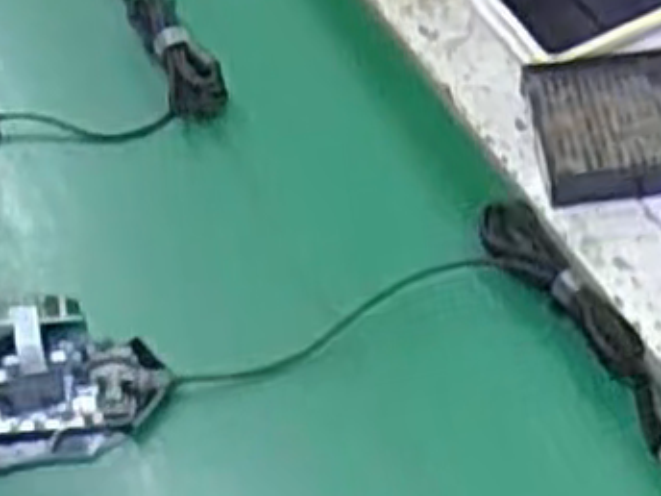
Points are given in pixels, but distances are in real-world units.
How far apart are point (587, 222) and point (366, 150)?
128 mm

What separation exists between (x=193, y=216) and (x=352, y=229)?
0.294 ft

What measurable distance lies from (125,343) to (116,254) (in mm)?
69

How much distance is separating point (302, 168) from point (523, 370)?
0.18 metres

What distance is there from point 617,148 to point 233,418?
0.831 ft

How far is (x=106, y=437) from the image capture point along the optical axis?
0.69 metres

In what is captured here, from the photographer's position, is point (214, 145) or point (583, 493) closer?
point (583, 493)

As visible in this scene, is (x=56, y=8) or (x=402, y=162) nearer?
(x=402, y=162)

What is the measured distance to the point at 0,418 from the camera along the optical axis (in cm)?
69.6

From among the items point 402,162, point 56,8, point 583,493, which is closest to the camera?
point 583,493

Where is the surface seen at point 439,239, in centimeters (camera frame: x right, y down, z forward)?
(5.6, -0.5, 73.2)

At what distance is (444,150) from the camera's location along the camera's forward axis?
2.550ft

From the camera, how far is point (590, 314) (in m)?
0.70

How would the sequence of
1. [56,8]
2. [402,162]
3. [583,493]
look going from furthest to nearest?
[56,8] → [402,162] → [583,493]

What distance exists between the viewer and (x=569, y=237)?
74.4 centimetres

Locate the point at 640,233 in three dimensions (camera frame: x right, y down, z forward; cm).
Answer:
(16.2, -0.8, 73.7)

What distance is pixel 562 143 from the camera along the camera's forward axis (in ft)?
2.51

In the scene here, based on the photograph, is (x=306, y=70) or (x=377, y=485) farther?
(x=306, y=70)

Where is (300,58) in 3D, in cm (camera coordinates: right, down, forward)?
(-1.8, -11.3, 83.9)

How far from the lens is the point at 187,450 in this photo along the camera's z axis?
0.69 meters

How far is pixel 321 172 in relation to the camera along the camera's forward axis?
2.553 feet

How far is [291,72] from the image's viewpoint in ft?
2.73

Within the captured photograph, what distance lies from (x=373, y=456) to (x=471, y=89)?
0.24 meters
